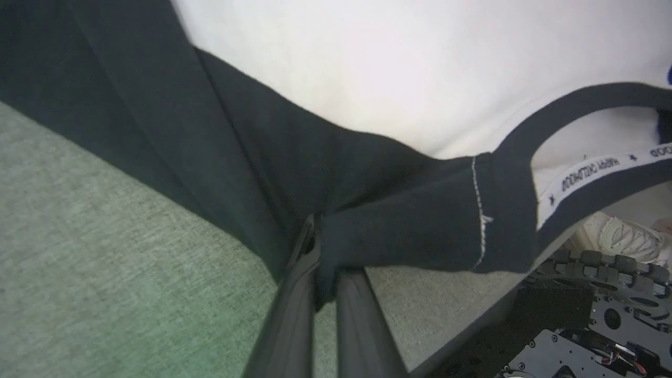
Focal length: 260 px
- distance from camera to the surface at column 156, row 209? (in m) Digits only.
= 0.094
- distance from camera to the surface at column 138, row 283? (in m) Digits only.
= 0.090
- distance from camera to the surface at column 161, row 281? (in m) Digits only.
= 0.091
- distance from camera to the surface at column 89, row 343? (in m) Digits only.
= 0.085
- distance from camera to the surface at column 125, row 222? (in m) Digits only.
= 0.091
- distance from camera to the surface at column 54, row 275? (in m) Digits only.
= 0.085
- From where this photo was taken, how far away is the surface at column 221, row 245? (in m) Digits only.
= 0.097
